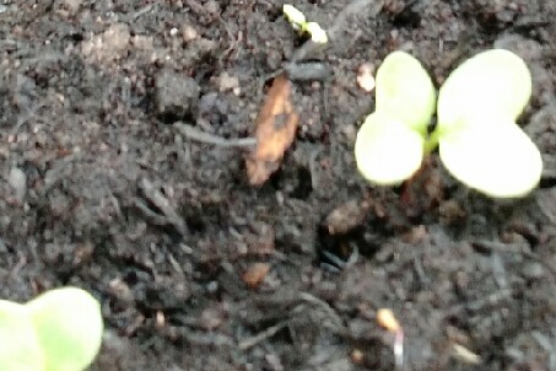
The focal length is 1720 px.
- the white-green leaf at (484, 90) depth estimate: 27.1 centimetres
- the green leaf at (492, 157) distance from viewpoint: 26.4 centimetres
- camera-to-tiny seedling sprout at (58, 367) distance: 25.7 centimetres
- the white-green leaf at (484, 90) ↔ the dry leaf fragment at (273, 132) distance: 3.9 centimetres
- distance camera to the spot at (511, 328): 26.4 centimetres
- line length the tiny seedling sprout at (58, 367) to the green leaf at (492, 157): 7.2 centimetres
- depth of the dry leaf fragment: 28.7 centimetres
